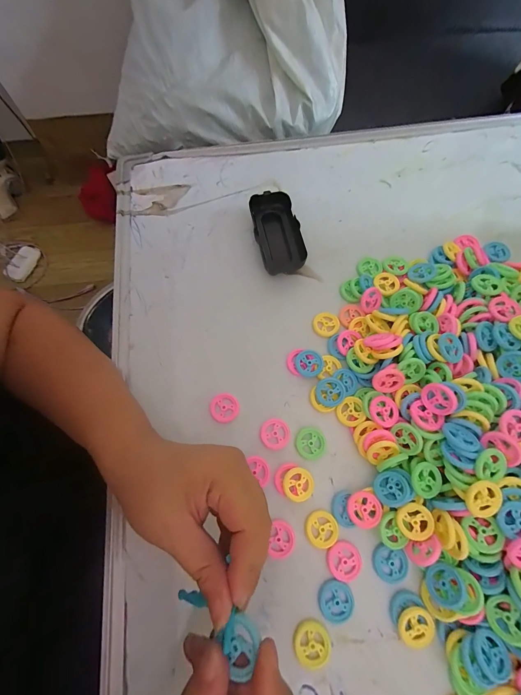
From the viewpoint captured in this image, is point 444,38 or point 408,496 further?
point 444,38

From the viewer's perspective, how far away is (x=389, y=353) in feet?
0.97

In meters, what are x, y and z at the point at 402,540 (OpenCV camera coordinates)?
(0.125, 0.170, 0.258)

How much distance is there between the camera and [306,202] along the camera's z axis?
388 mm

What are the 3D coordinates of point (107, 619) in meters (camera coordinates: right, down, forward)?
(-0.131, 0.233, 0.252)

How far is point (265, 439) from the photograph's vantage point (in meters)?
0.30

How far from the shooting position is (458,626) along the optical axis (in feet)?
0.80

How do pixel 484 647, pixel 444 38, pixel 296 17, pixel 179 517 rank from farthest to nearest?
pixel 444 38
pixel 296 17
pixel 484 647
pixel 179 517

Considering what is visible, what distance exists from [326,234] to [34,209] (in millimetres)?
1235

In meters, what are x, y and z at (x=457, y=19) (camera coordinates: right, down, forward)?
(0.690, -1.146, 1.029)

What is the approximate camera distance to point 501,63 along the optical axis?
1.12 m

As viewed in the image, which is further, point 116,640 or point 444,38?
point 444,38

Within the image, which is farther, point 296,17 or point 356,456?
point 296,17

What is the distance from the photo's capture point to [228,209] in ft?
1.30

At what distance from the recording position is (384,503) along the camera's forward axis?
10.40 inches

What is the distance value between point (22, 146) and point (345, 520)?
1502 millimetres

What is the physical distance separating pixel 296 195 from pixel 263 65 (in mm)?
376

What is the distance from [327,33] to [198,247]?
52.9 cm

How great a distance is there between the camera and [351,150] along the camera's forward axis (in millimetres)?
431

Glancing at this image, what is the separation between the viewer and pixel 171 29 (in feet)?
1.78

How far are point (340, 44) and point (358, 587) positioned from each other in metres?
0.85

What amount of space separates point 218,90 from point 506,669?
2.769 feet

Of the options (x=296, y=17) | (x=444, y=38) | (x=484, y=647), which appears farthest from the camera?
(x=444, y=38)
